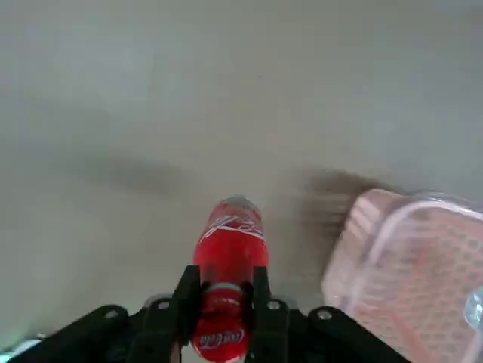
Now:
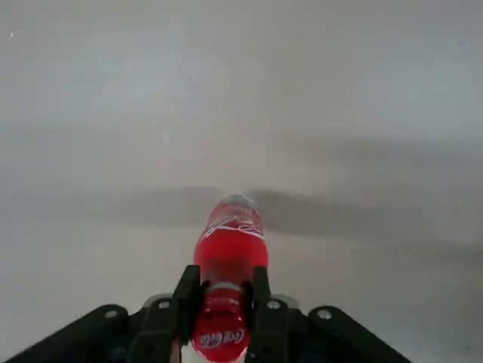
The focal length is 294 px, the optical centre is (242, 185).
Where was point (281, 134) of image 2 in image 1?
[147, 111]
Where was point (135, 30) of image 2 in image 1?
[59, 22]
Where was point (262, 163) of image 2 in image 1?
[133, 128]
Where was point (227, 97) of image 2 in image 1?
[115, 79]
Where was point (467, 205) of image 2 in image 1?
[263, 181]
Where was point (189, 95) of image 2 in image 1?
[90, 73]
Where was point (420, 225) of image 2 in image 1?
[233, 190]
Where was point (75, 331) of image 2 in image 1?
on the gripper
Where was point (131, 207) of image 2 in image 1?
[42, 143]
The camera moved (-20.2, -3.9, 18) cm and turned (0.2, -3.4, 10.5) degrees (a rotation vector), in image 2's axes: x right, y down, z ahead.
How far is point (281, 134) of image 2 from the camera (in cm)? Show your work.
In image 1: (147, 111)
Lens distortion: small
Without the rotation = (147, 111) rotated by (-0.2, 3.4, -10.5) degrees = (154, 130)
Parallax in x = 154 - 281 = -127 px
Pixels from centre = 154 - 242 = -88 px
Depth = (focal length · move right - pixels from centre · move ahead) / parallax = (294 · (-20.2) - (-88) · 18) / (-127) = (-5938.8 - (-1584)) / (-127) = -4354.8 / (-127) = 34.3 cm
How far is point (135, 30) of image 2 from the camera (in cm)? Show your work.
In image 1: (59, 22)
Lens distortion: small
Without the rotation = (59, 22) rotated by (-0.2, 3.4, -10.5) degrees = (57, 62)
Parallax in x = 57 - 135 = -78 px
Pixels from centre = 57 - 242 = -185 px
Depth = (focal length · move right - pixels from centre · move ahead) / parallax = (294 · (-20.2) - (-185) · 18) / (-78) = (-5938.8 - (-3330)) / (-78) = -2608.8 / (-78) = 33.4 cm
